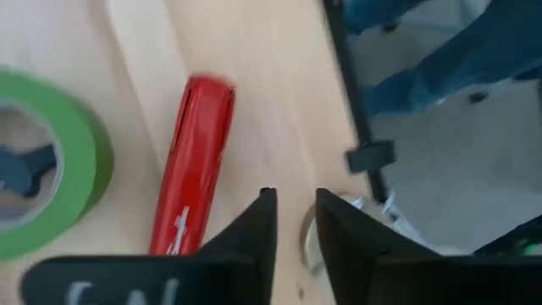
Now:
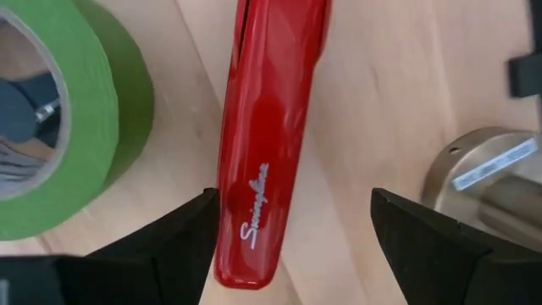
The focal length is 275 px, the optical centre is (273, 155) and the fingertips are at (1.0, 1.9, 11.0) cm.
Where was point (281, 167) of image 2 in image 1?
[198, 209]
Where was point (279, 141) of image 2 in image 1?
[196, 195]
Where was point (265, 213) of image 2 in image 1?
[185, 238]
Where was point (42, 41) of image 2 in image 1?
[52, 128]
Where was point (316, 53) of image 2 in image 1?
[221, 144]
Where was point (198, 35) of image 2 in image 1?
[151, 125]
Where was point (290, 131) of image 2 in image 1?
[204, 189]
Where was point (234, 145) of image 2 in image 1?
[168, 199]
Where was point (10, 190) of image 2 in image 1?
[5, 226]
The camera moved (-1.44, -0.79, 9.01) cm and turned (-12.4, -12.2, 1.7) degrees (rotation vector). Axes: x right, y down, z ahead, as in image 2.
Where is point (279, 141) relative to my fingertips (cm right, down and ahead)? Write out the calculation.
Match in image 1: (196, 195)
Lens distortion: small
With the camera's turn undone = (196, 195) rotated by (12.4, 12.2, -1.7) degrees = (257, 136)
Parallax in x = 257 - 279 = -22 px
Pixels from centre = 257 - 273 = -16 px
Depth = (focal length * move right - pixels from centre * move ahead) / parallax = (275 * (-1.44) - (-16) * 9.01) / (-22) = (-396 - (-144.16)) / (-22) = -251.84 / (-22) = 11.4 cm
Right of the camera = (x - centre x) * depth / focal length = (279 - 273) * 11.4 / 275 = 0.2 cm
Down from the camera = (y - centre y) * depth / focal length = (141 - 155) * 11.4 / 275 = -0.6 cm
From the fingertips = (right, down, depth) - fingertips = (0.2, -0.6, 11.4) - (1.0, 1.9, 11.0) = (-0.8, -2.5, 0.4) cm
Would the fingertips close on that exact spot? no
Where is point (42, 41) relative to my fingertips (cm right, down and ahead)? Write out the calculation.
Match in image 1: (52, 128)
Lens distortion: small
With the camera's turn undone = (52, 128) rotated by (12.4, 12.2, -1.7) degrees = (128, 79)
Parallax in x = 128 - 42 = 86 px
Pixels from centre = 128 - 273 = -145 px
Depth = (focal length * move right - pixels from centre * move ahead) / parallax = (275 * (-1.44) - (-145) * 9.01) / 86 = (-396 - (-1306.45)) / 86 = 910.45 / 86 = 10.6 cm
Right of the camera = (x - centre x) * depth / focal length = (42 - 273) * 10.6 / 275 = -8.9 cm
Down from the camera = (y - centre y) * depth / focal length = (41 - 155) * 10.6 / 275 = -4.4 cm
From the fingertips = (right, down, depth) - fingertips = (-8.9, -4.4, 10.6) - (1.0, 1.9, 11.0) = (-9.9, -6.3, -0.4) cm
Would the fingertips close on that exact spot? no
